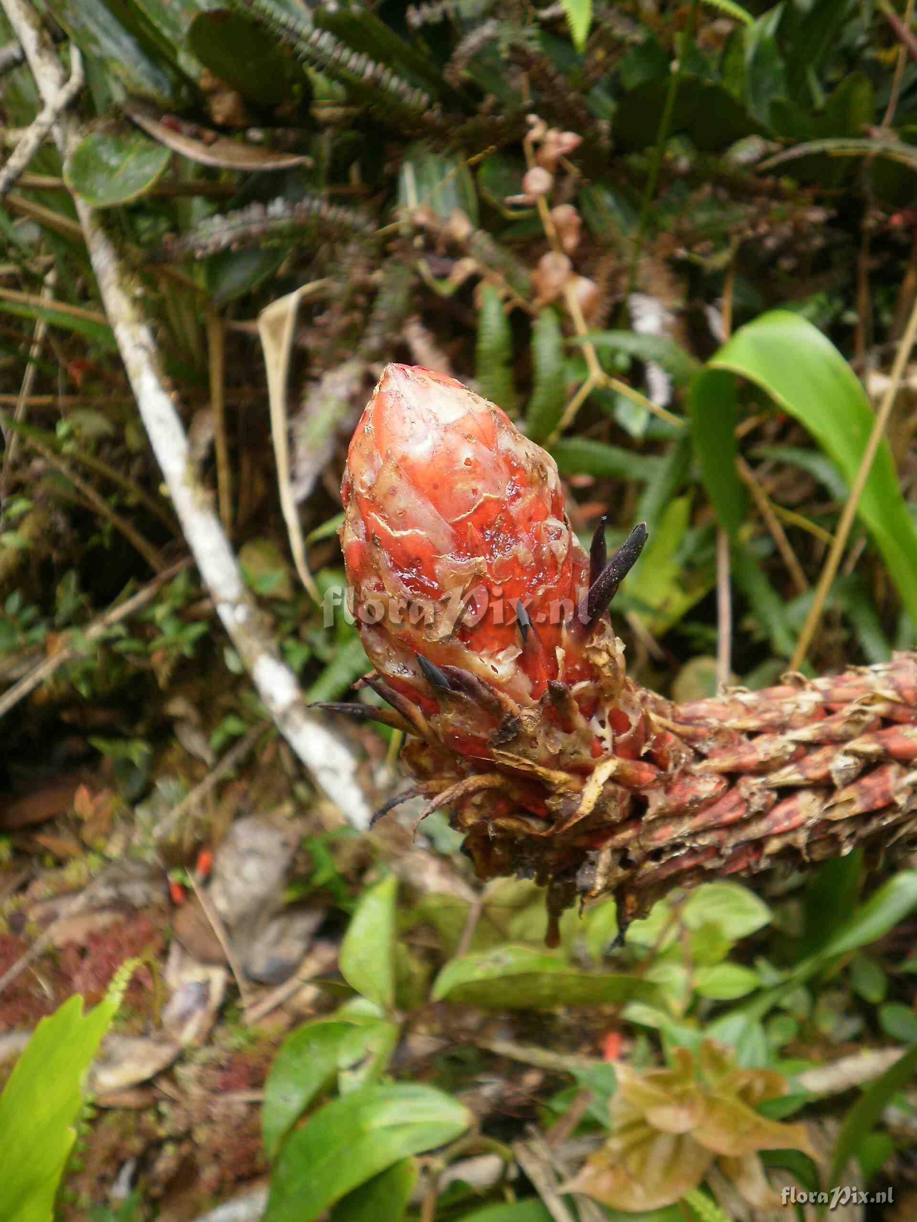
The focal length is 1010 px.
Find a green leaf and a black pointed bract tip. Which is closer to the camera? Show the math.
Green leaf: at (532, 983), depth: about 30.2 cm
Black pointed bract tip: at (613, 576), depth: about 19.7 cm
Comparison: 19.7 < 30.2
Answer: black pointed bract tip
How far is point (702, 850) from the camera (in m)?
0.219
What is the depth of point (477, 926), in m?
0.357
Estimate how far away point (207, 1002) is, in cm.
38.3
